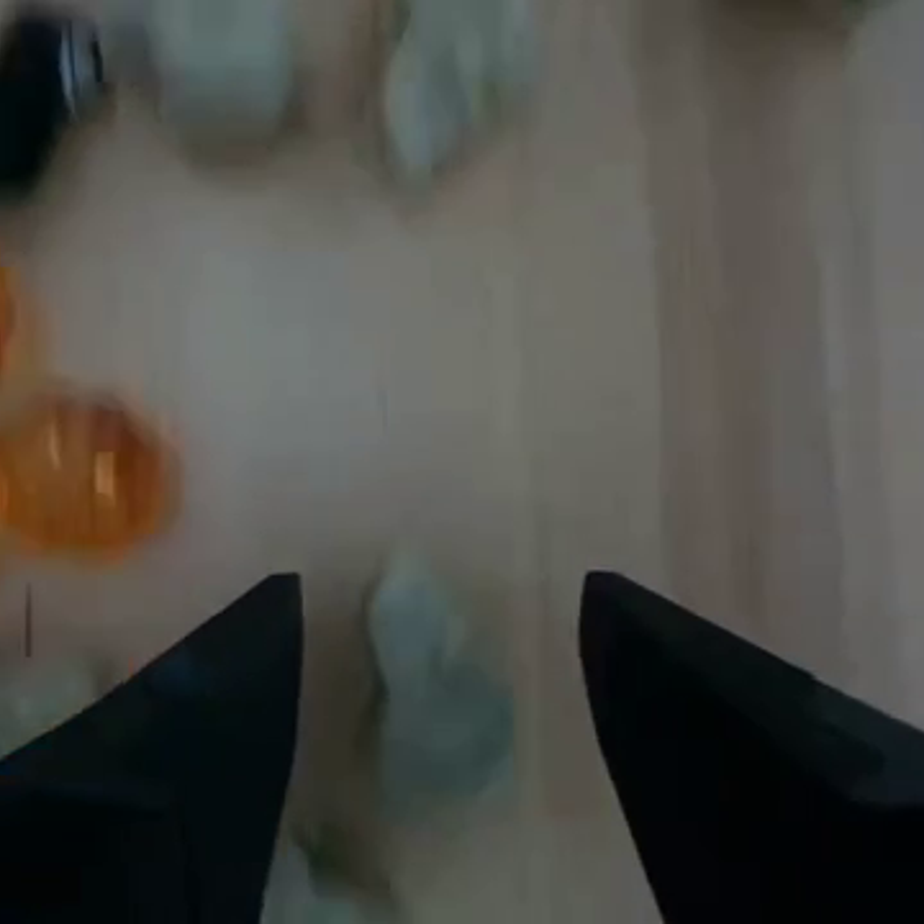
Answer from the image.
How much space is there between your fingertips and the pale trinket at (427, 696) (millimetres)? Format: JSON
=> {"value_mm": 18}
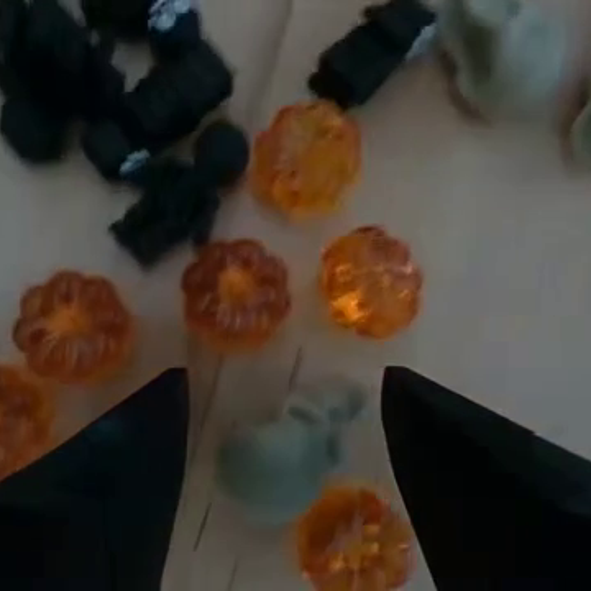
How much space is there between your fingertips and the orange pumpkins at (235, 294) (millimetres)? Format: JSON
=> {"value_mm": 21}
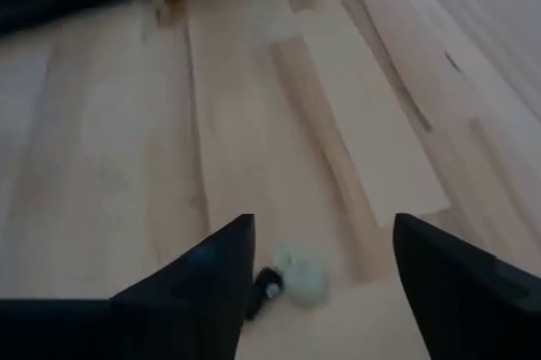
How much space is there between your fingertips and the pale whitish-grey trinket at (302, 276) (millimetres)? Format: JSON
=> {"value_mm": 66}
